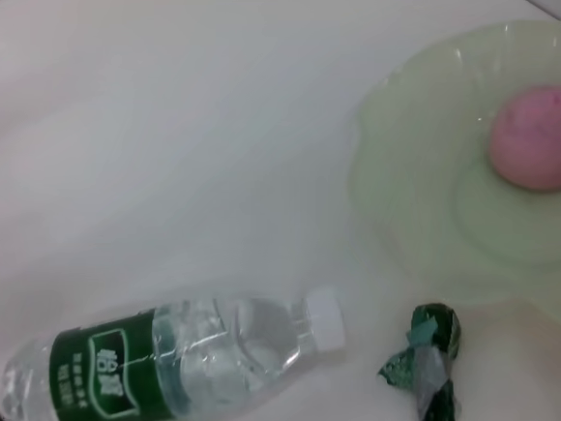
- Tell me the distance from the camera to the spot at [557, 86]. Give it in centimeters.
= 35.1
- Please tell me the depth of the spot at [546, 185] as seen from the camera. Give it in centimeters.
= 35.2
- What's the camera depth reading for the spot at [14, 192] (centimeters)?
= 45.2
- The spot at [25, 181] or the spot at [495, 224], which one's closer?
= spot at [495, 224]
- Could you tell me how far apart the spot at [546, 185] and the spot at [557, 86] really are (centimeters)?
= 5.9
